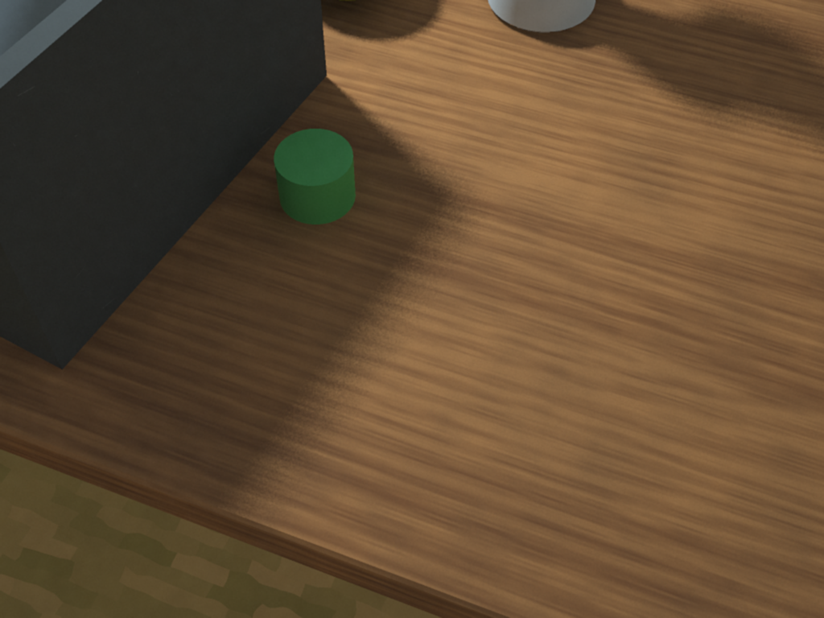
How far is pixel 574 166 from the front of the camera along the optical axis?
63.8 centimetres

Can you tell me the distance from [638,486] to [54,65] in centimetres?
33.1

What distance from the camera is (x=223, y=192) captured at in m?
0.625

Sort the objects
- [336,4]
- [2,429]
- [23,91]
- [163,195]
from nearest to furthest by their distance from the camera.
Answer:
[23,91] → [2,429] → [163,195] → [336,4]

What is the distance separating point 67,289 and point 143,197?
63mm

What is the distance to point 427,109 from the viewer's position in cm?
66.7

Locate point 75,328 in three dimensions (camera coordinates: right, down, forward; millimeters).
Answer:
(-174, 10, 546)

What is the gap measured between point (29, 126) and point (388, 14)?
33.1cm

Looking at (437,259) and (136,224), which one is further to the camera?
(437,259)

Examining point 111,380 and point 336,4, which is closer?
point 111,380

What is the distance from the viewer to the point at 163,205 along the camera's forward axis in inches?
22.56

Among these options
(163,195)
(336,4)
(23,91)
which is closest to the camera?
(23,91)

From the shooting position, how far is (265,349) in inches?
22.02

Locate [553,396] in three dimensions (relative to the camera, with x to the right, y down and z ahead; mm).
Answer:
(73, 45, 543)

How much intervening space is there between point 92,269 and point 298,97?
0.190 metres

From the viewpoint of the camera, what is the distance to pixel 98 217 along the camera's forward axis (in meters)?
0.524

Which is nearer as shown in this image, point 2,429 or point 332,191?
point 2,429

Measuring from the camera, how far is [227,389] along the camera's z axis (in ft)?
1.786

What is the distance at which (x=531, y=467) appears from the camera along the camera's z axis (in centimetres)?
51.9

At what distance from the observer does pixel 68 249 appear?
51.3 cm

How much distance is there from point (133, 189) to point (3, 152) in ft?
0.330

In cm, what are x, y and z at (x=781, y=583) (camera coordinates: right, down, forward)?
(17.0, 12.6, 48.4)
